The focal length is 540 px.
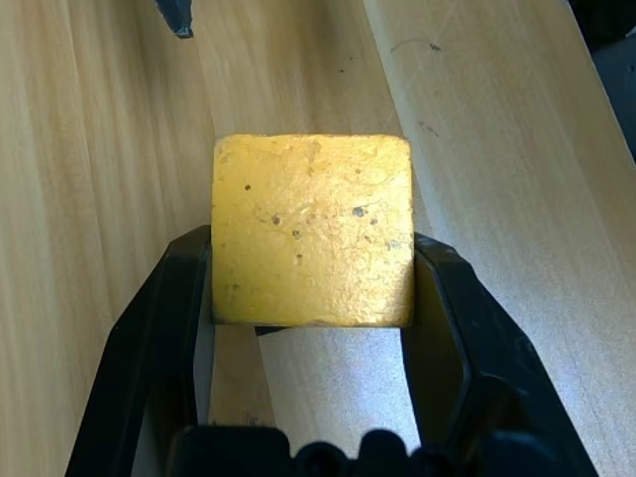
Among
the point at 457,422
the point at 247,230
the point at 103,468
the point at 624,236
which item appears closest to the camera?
the point at 103,468

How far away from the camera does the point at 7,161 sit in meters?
0.238

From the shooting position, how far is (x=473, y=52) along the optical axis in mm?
254

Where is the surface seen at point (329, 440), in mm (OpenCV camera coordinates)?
(4, 79, 215)

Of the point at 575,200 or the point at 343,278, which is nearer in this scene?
the point at 343,278

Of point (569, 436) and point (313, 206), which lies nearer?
point (569, 436)

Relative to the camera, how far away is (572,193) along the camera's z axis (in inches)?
9.40

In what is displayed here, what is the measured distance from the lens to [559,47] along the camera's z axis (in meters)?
0.255

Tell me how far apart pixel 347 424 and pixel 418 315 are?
0.124 metres

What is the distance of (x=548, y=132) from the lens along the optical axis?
245 millimetres

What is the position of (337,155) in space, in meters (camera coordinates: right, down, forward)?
(0.004, -0.017, 0.110)

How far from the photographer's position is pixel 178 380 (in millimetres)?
76

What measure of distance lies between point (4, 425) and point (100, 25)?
18.8 cm

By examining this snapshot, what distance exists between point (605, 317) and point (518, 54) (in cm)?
12.2

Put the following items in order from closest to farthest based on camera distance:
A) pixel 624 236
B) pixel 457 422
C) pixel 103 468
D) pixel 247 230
pixel 103 468 → pixel 457 422 → pixel 247 230 → pixel 624 236

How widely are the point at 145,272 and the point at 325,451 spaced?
0.602ft

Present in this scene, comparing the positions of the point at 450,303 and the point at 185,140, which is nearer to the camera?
the point at 450,303

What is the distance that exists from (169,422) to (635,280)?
21.5cm

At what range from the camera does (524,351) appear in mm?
85

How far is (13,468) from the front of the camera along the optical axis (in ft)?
0.688

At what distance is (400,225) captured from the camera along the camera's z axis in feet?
0.360

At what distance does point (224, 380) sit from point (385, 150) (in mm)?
143

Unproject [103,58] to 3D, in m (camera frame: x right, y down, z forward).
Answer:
(-0.104, -0.087, 0.251)
